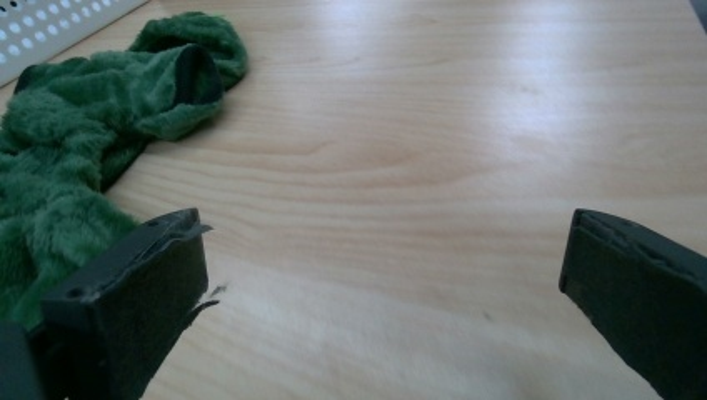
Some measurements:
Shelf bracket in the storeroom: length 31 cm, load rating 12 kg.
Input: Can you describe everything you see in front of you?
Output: I'm looking down at a light wood-grain tabletop, with my two dark gripper fingers at the lower left and right. A fuzzy green piece of fabric with dark edging lies along the left side, and part of a white perforated object shows in the top left corner. The space between my fingers is empty.
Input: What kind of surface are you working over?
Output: It's a light-coloured tabletop with a wood grain.
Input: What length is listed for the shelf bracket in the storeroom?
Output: 31 cm
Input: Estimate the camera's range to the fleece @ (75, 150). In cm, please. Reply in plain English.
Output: Around 21.1 centimetres.
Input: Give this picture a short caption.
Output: Fuzzy green fabric on a wooden table
